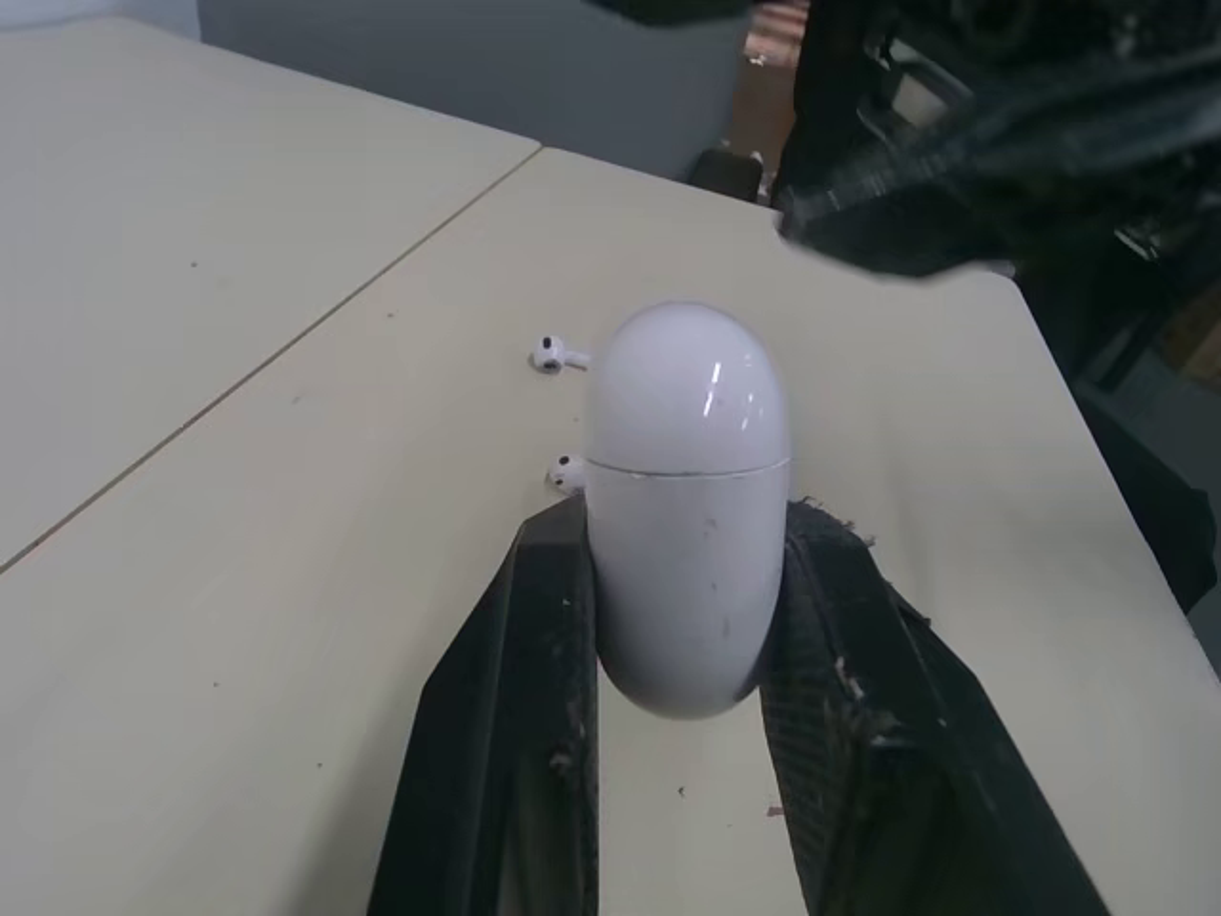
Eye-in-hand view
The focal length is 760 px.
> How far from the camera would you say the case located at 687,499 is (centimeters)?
7.0 cm.
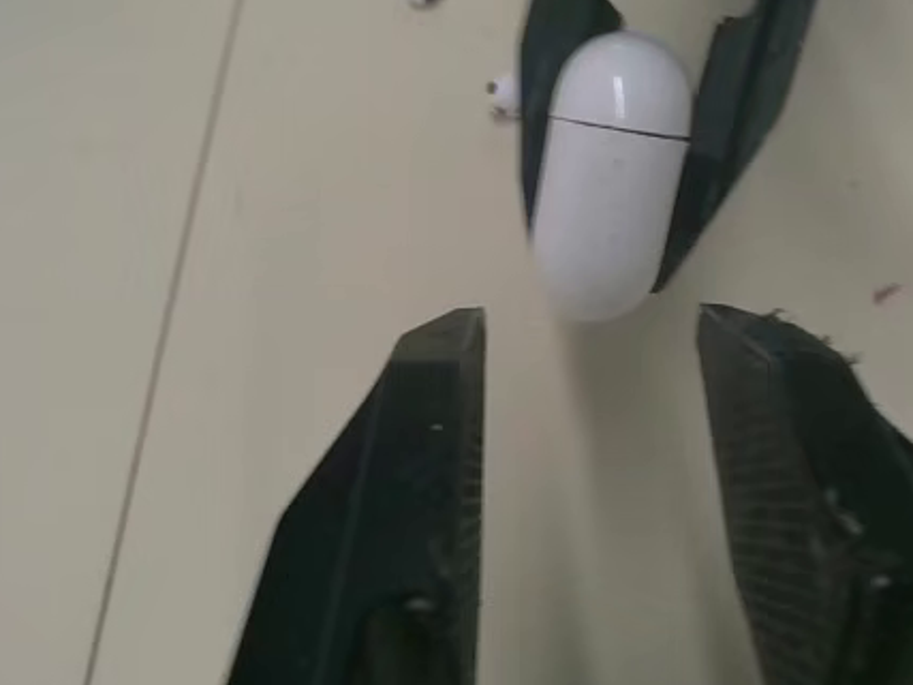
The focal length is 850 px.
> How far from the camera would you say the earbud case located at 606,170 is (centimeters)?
12.7 cm.
